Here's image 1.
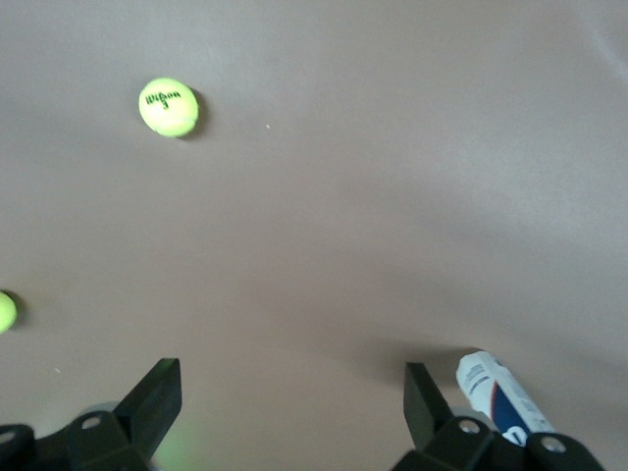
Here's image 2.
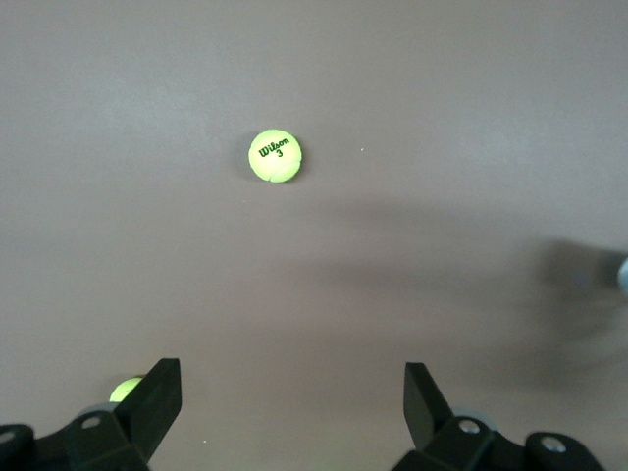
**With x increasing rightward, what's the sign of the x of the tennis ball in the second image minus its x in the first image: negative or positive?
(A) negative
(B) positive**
(B)

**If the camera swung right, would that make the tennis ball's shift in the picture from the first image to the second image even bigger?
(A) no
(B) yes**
(A)

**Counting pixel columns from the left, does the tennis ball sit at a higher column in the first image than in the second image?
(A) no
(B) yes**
(A)

